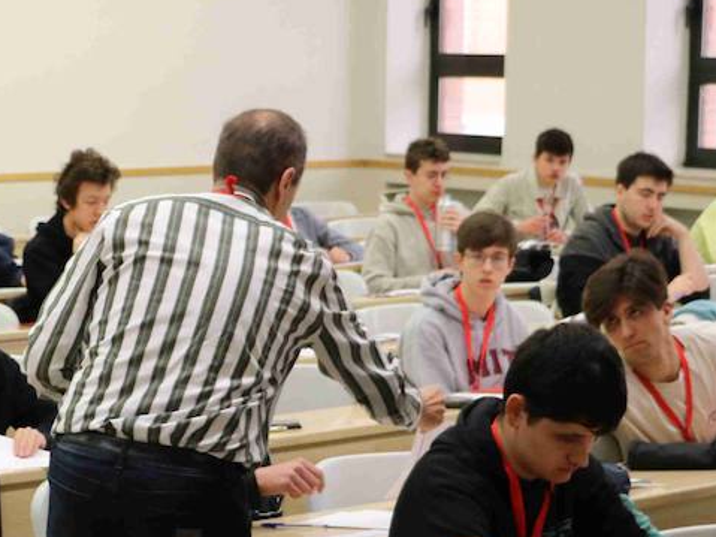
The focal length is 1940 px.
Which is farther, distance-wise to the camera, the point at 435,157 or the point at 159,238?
the point at 435,157

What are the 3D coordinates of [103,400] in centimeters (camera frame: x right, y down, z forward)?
(-48, 25, 365)

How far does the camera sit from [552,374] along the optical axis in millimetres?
3346

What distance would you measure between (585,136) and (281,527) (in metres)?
7.98

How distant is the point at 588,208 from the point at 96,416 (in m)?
6.92

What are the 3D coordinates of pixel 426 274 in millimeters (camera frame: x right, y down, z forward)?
(299, 29, 8729)

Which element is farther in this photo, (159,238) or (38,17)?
(38,17)

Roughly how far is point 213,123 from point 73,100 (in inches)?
44.2

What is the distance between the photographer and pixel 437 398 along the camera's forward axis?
14.7 ft

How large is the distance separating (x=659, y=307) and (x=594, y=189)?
7.04 metres

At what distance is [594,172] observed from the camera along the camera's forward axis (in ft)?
38.8

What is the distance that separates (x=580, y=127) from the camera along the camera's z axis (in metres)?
11.9

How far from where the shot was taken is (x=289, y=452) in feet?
17.2

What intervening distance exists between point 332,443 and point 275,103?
25.7ft

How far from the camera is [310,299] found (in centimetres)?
377

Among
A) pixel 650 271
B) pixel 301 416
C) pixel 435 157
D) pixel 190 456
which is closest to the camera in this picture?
pixel 190 456

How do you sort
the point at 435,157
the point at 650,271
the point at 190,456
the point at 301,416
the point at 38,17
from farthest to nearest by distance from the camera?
the point at 38,17
the point at 435,157
the point at 301,416
the point at 650,271
the point at 190,456

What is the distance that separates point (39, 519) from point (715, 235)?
6351 mm

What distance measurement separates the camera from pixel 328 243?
1008 centimetres

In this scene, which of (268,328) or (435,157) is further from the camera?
(435,157)

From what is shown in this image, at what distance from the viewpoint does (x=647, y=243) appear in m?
8.01

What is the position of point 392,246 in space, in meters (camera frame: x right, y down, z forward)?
(0.15, -0.10, 8.81)

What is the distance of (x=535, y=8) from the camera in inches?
480
